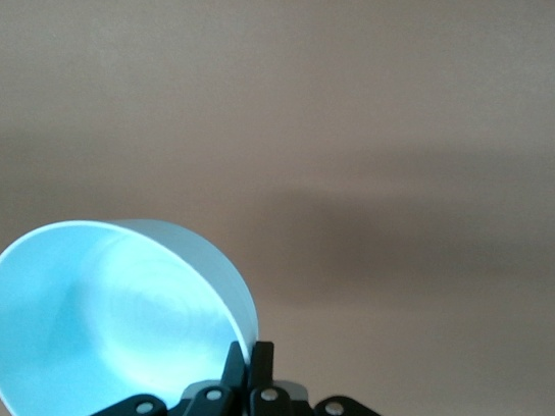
1. Depth estimate for the blue bowl at <95, 323>, please. Tell me briefly.
Approximately 19.2 cm.
2. Give me the range from the camera to pixel <241, 271>. Answer in a sentence.
That's 41.1 cm.
3. What's the 3D distance pixel <452, 132> to the blue bowl at <95, 323>? Tell me briefly.
Somewhere around 33.4 cm.
4. Of the two, pixel <379, 2> and pixel <5, 145>, which one is farther back? Answer in a sentence.
I'd go with pixel <5, 145>.
